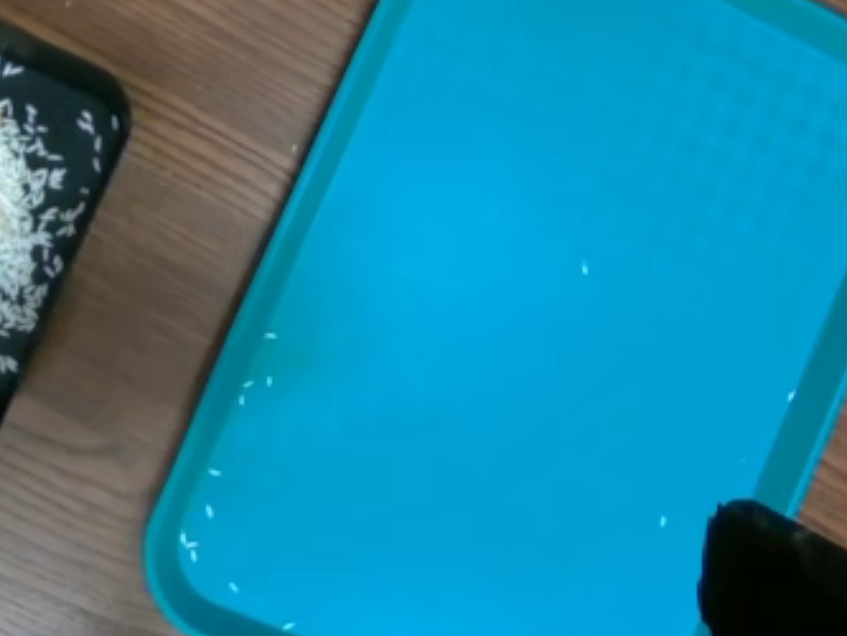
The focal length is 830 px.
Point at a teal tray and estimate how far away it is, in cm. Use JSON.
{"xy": [578, 270], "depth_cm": 42.2}
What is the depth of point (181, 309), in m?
0.404
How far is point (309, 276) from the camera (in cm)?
40.8
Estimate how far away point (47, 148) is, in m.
0.392
